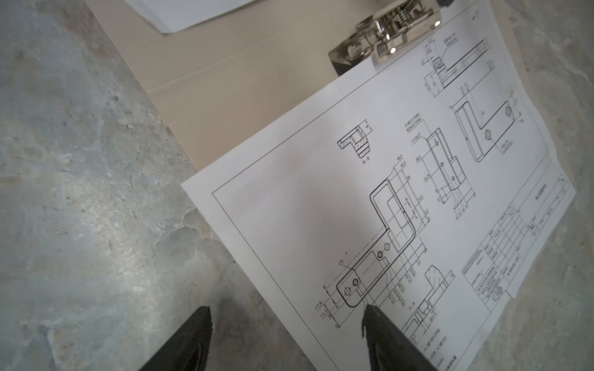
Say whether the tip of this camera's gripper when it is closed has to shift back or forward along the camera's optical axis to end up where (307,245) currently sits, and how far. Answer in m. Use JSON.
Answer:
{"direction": "forward", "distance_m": 0.030}

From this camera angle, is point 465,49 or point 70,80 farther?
point 465,49

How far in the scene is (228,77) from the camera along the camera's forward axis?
117 mm

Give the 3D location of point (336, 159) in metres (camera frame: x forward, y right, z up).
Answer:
(0.134, 0.031, 0.021)

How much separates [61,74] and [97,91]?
1.5cm

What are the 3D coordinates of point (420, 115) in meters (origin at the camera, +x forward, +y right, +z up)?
(0.160, 0.102, 0.058)

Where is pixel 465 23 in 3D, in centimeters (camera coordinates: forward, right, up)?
(18.5, 15.7, 14.3)

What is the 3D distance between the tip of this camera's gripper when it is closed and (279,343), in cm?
3.4

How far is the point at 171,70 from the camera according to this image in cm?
10.9

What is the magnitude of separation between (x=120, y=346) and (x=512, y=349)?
279 mm

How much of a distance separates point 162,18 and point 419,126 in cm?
17.8

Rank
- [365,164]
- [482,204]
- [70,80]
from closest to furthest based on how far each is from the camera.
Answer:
[70,80] < [365,164] < [482,204]

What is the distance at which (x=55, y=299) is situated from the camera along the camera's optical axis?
90 mm

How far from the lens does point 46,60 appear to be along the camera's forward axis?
0.312 feet

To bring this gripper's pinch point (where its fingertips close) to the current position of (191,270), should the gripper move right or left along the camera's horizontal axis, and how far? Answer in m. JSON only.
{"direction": "left", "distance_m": 0.048}

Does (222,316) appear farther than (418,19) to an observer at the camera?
No

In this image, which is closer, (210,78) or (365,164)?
(210,78)

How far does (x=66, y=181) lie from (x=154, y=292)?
0.062 m

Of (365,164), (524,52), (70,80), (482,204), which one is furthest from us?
(524,52)

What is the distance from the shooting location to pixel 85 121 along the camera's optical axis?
9.8cm

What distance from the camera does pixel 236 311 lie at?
0.111m

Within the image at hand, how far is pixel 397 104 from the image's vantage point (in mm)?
153

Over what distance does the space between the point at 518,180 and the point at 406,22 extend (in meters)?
0.169

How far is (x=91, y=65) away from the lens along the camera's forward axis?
0.100m

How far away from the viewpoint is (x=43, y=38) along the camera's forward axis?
95 mm

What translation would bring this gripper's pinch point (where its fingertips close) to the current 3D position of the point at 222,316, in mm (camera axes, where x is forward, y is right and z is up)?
(15, -33, -8)

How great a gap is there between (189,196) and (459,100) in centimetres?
21.9
